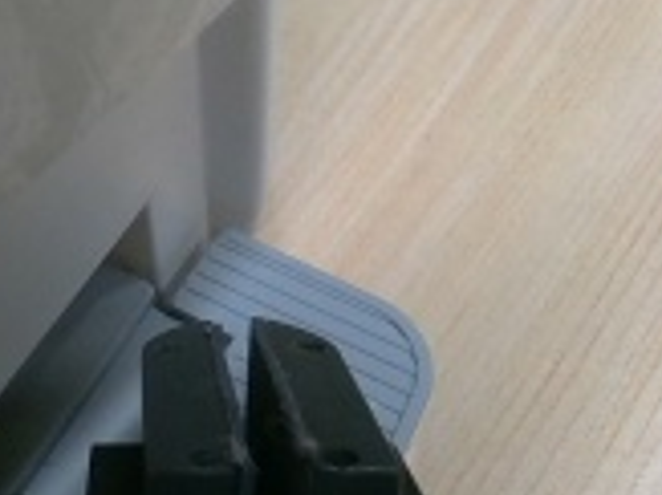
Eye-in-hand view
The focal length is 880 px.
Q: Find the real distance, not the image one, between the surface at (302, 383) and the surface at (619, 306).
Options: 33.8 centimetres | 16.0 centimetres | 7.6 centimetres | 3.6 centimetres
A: 7.6 centimetres
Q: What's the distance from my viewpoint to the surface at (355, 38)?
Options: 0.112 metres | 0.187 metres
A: 0.187 metres
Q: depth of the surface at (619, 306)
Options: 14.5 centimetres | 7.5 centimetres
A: 14.5 centimetres
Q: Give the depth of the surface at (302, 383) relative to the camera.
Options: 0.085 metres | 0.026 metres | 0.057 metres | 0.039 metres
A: 0.085 metres
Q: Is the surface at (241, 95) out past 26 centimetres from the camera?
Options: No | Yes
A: No
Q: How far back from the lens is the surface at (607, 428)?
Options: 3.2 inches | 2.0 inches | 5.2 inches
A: 5.2 inches
